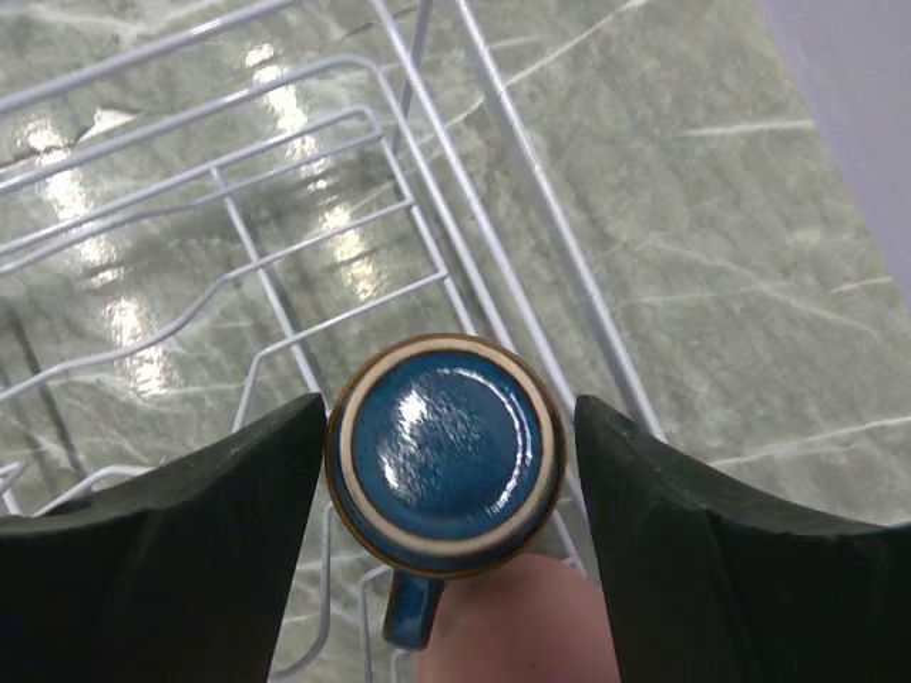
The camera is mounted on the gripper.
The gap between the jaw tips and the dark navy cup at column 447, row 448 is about 2 cm.
